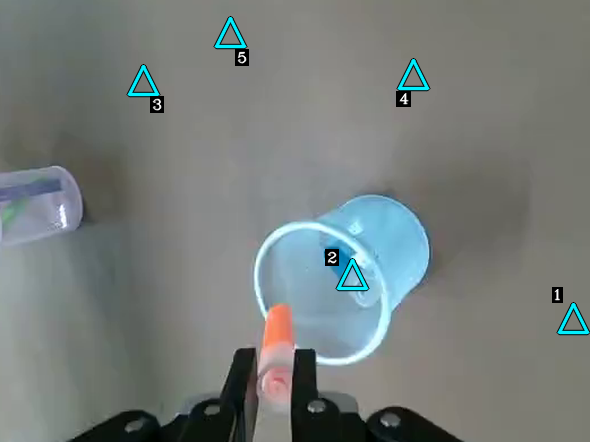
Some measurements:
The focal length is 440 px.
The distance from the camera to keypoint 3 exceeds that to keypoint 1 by 5.6 inches.
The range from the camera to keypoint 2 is 10.9 inches.
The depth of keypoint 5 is 14.0 inches.
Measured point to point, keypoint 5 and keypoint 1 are 12.9 inches apart.
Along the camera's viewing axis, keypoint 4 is 11.4 inches out.
